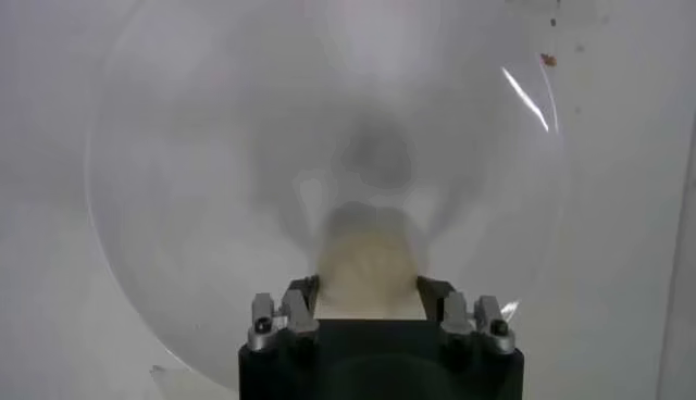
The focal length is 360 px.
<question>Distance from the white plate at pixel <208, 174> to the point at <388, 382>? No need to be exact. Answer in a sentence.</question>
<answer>I'd say 175 millimeters.</answer>
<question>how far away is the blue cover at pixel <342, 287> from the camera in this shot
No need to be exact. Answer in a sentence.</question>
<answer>There isn't a blue cover in this view.</answer>
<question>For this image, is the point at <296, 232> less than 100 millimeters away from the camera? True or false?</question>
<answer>False</answer>
